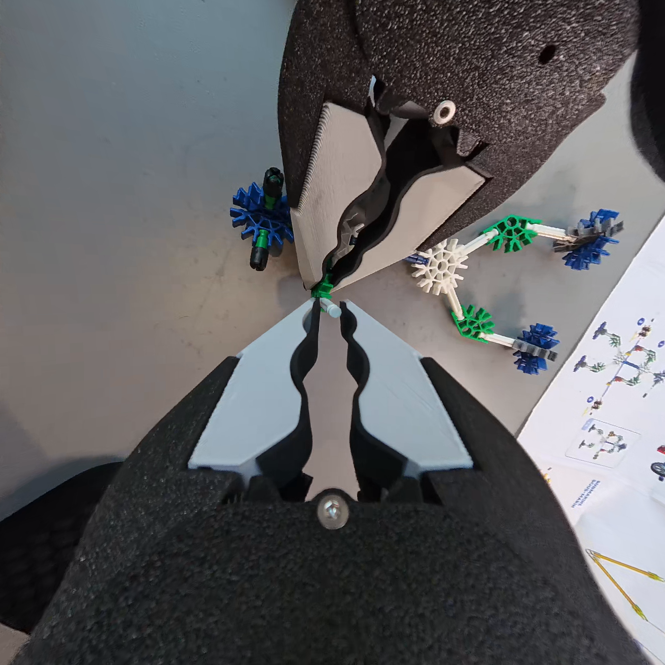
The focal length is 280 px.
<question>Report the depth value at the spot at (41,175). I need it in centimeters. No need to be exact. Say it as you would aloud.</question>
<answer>fifteen centimetres</answer>
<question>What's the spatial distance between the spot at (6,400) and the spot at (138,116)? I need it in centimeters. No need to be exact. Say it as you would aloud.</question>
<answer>twenty centimetres</answer>
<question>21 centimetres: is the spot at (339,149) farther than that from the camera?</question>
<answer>no</answer>
